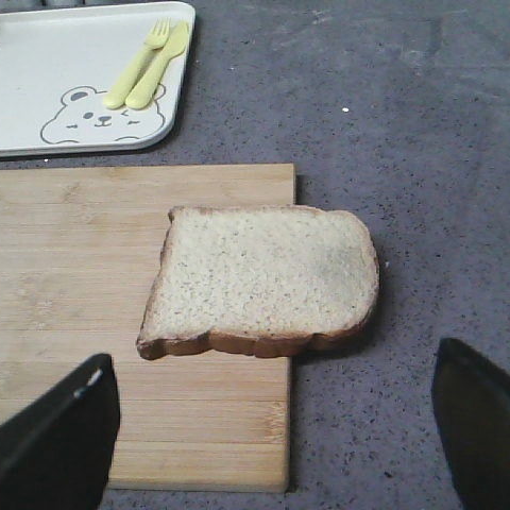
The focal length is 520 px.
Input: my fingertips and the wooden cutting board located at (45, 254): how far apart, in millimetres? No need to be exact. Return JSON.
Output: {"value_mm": 302}
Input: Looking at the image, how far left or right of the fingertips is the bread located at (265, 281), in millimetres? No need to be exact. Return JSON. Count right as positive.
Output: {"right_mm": -7}
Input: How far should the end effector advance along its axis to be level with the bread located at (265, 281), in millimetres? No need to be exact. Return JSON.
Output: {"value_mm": 193}
